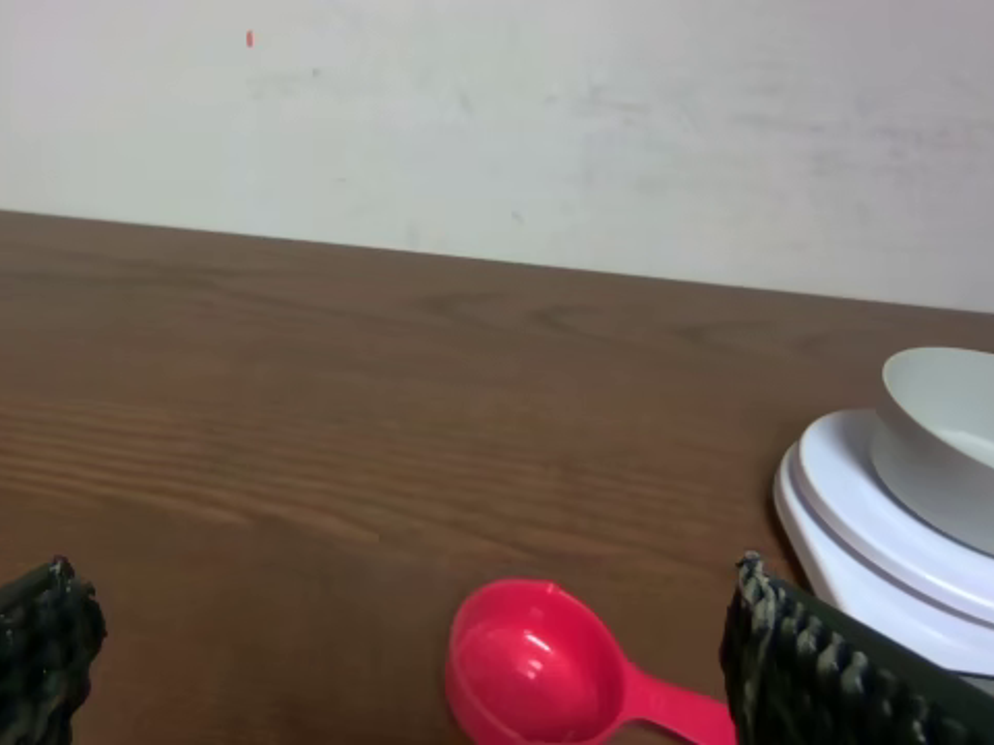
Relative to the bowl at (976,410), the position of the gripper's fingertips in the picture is lower.
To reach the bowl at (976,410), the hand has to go right.
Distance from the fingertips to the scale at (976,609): 11.2 inches.
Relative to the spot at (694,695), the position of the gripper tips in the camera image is higher.
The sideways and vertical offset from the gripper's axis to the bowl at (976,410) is 10.8 inches right and 3.4 inches down.
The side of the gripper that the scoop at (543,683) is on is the right.
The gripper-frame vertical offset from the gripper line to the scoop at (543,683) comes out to 5.6 inches down.
